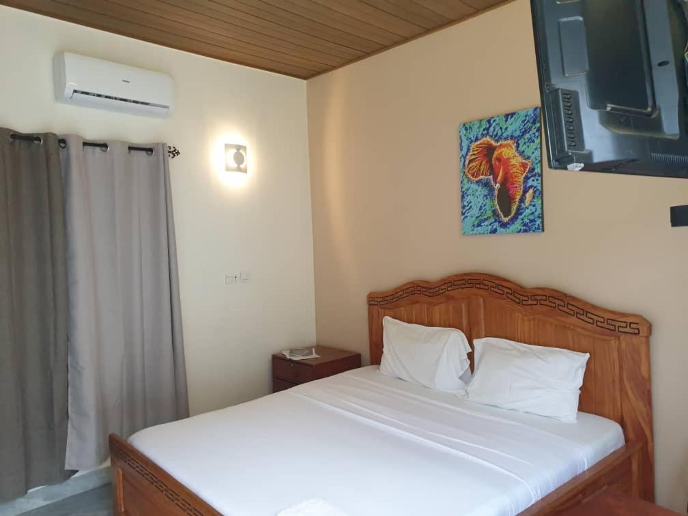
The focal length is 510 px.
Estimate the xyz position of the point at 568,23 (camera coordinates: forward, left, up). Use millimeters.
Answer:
(844, -369, 386)

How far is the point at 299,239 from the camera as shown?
159 inches

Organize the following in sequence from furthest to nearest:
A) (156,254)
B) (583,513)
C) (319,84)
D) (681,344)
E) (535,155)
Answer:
(319,84) → (156,254) → (535,155) → (681,344) → (583,513)

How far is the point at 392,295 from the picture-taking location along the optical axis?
11.2ft

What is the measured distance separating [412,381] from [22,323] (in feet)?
6.98

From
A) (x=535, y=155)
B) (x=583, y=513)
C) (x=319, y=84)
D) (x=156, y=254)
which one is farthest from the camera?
(x=319, y=84)

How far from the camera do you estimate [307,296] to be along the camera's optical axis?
161 inches

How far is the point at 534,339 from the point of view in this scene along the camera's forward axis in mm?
2637

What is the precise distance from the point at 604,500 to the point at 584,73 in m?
1.50

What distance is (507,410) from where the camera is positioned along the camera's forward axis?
247cm

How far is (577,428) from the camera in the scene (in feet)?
7.33

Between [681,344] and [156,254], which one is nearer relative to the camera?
[681,344]

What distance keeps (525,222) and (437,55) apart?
1.18 metres

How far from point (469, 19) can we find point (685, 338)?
6.54 feet

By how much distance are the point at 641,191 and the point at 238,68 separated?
2.70m

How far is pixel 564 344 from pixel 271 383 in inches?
85.5

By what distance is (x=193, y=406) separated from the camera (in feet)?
11.3

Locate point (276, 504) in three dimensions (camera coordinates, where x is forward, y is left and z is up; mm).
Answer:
(1676, 222, -803)

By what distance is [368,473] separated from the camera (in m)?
1.86

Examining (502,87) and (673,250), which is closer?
(673,250)

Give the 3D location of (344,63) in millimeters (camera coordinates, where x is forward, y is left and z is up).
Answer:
(3672, -2, 1394)

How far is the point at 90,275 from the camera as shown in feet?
9.38

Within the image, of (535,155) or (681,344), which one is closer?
(681,344)
